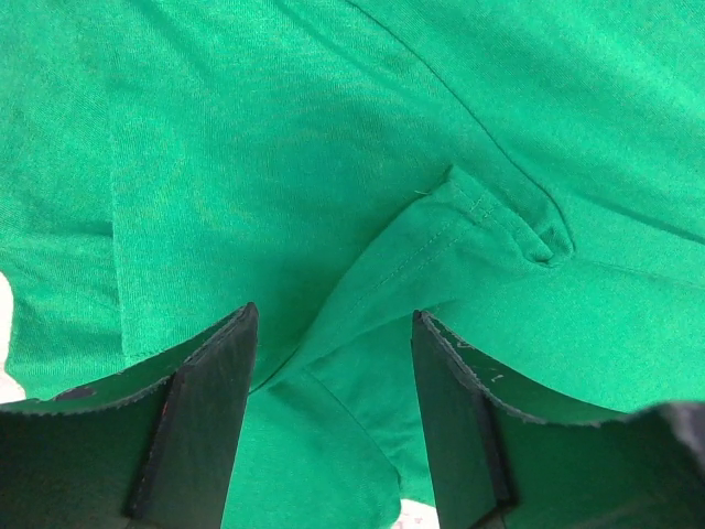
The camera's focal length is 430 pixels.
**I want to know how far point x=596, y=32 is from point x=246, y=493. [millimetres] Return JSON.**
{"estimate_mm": 255}

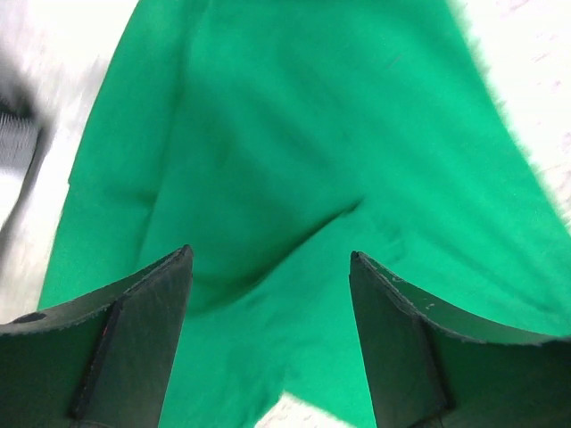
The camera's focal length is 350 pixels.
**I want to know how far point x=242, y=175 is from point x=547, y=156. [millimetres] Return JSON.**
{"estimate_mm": 278}

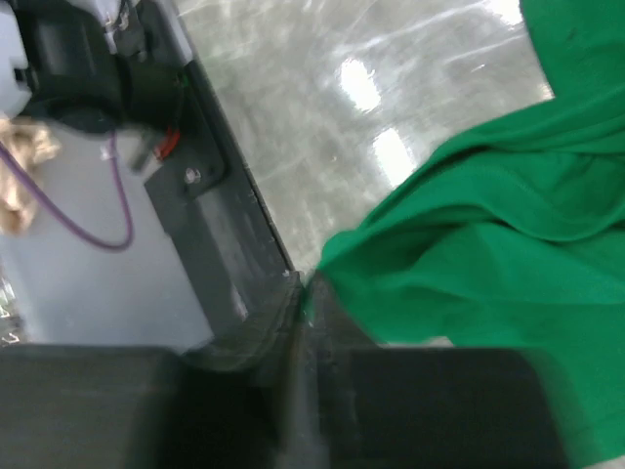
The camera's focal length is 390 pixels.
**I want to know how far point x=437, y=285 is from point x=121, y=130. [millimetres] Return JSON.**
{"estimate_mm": 286}

